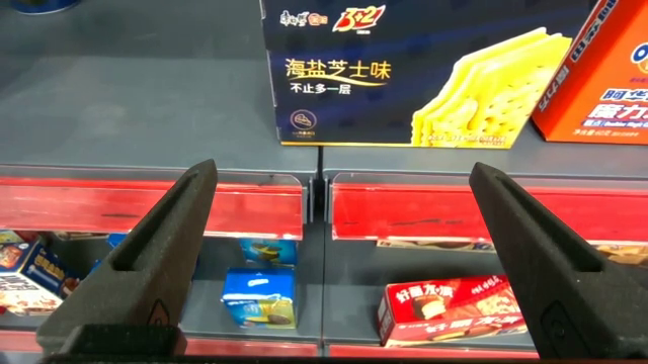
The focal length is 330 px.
[request] Can you see a dark-blue cracker box? Answer yes or no.
[reply] Yes
